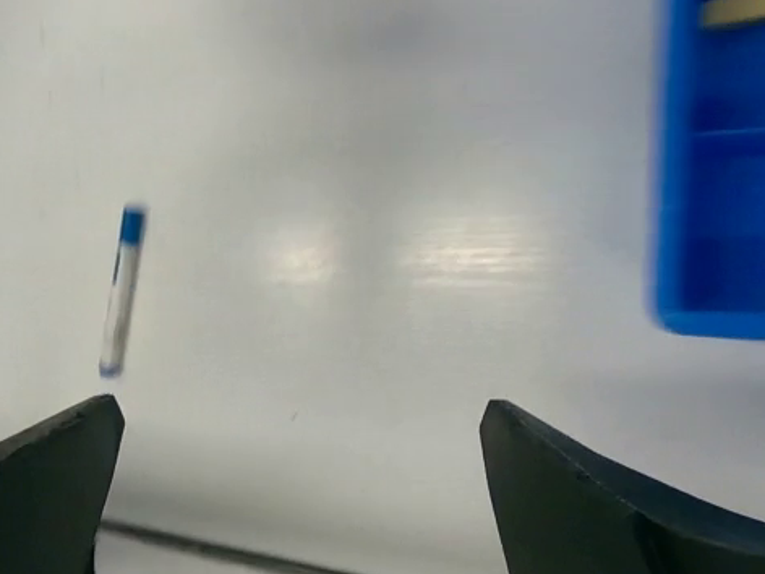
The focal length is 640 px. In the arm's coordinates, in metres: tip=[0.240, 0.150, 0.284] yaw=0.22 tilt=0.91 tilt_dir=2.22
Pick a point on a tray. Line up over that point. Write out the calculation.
Tray: pixel (746, 257)
Spot straight below the gripper: (526, 339)
Offset right in the picture ≈ 0.112 m
Offset up in the picture ≈ 0.048 m
Picture right, in the arm's axes = (cos(yaw), sin(yaw)) = (cos(0.22), sin(0.22)) = (0.976, 0.218)
Picture up, in the arm's axes = (-sin(yaw), cos(yaw)) = (-0.218, 0.976)
Move = offset right * picture right + offset up * picture up = 0.112 * (0.976, 0.218) + 0.048 * (-0.218, 0.976) = (0.099, 0.071) m
Goal = tip + move = (0.240, 0.150) + (0.099, 0.071) = (0.339, 0.221) m
Distance to move = sqrt(0.099^2 + 0.071^2) = 0.122 m
Lined up before the move (within 0.02 m)? 0.122 >= 0.02, so no
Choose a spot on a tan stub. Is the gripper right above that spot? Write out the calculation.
Tan stub: pixel (743, 8)
Spot straight below the gripper: (526, 339)
Offset right in the picture ≈ 0.104 m
Offset up in the picture ≈ 0.169 m
Picture right, in the arm's axes = (cos(yaw), sin(yaw)) = (cos(0.22), sin(0.22)) = (0.976, 0.218)
Picture up, in the arm's axes = (-sin(yaw), cos(yaw)) = (-0.218, 0.976)
Move = offset right * picture right + offset up * picture up = 0.104 * (0.976, 0.218) + 0.169 * (-0.218, 0.976) = (0.065, 0.188) m
Goal = tip + move = (0.240, 0.150) + (0.065, 0.188) = (0.305, 0.338) m
Distance to move = sqrt(0.065^2 + 0.188^2) = 0.199 m
Lined up (within 0.02 m)? 0.199 >= 0.02, so no
